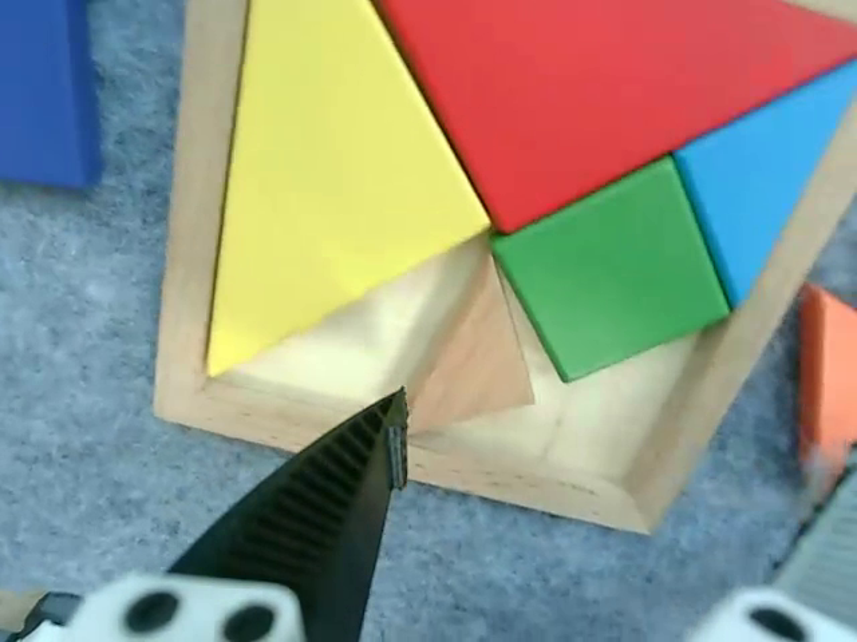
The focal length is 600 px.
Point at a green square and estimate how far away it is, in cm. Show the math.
Location: (616, 269)
Endpoints: (528, 314), (702, 234)
Size in pixels = √((702 − 528)² + (314 − 234)²) = 192 px
Actual size ≈ 3.6 cm
Depth = focal length × actual size / size in pixels = 600 × 3.6 / 192 = 11.2 cm
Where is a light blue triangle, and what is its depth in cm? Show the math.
Location: (762, 162)
Endpoints: (704, 135), (805, 189)
Size in pixels = √((805 − 704)² + (189 − 135)²) = 115 px
Actual size ≈ 2.2 cm
Depth = focal length × actual size / size in pixels = 600 × 2.2 / 115 = 11.5 cm
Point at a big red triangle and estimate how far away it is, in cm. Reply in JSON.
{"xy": [591, 80], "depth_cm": 10.4}
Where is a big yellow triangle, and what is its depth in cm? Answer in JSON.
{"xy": [334, 173], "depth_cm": 11.1}
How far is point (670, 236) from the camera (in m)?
0.114
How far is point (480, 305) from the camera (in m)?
0.122
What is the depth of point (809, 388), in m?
0.129
